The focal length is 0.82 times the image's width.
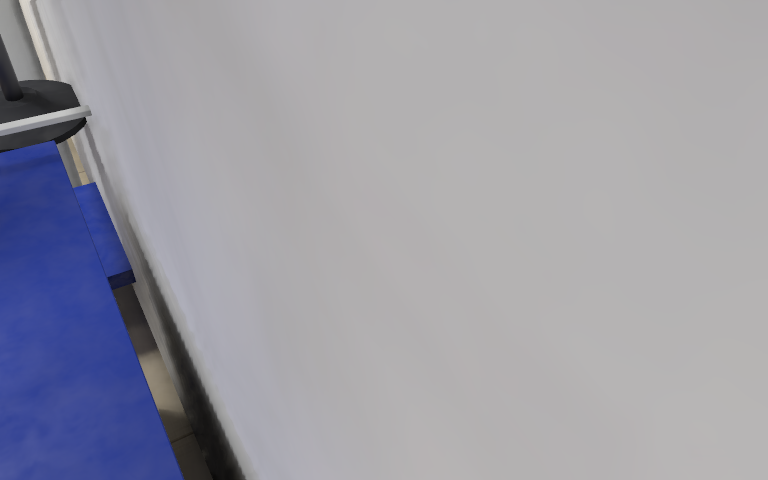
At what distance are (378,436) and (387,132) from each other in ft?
0.487

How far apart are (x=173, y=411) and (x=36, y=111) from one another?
0.804 metres

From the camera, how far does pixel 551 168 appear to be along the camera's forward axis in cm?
12.1

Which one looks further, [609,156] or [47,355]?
[47,355]

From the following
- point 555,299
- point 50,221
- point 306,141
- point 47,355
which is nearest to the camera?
point 555,299

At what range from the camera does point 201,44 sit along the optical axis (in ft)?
1.036

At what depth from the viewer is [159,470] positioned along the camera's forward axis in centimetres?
71.3

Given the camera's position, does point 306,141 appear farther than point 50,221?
No

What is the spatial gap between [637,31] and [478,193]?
5.7cm

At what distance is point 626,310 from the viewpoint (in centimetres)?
11.6

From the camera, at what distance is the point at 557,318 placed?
0.442 ft

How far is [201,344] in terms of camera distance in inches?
30.12

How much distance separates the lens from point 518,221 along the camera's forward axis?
136mm

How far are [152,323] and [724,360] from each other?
5.453 ft

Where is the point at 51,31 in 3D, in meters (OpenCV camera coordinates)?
(-0.711, -0.446, 1.359)

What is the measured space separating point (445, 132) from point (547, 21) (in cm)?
4.3

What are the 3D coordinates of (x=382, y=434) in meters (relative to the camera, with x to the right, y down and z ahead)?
(-0.001, 0.081, 0.265)

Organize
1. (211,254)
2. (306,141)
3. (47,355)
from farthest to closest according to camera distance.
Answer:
1. (47,355)
2. (211,254)
3. (306,141)

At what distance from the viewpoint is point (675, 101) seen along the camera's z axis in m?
0.093

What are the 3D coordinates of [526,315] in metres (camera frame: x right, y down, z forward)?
(0.032, 0.017, 0.144)

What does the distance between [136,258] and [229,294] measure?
94.0 cm

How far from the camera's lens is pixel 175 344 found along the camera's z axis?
1.147 metres

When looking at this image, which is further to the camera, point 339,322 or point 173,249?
point 173,249
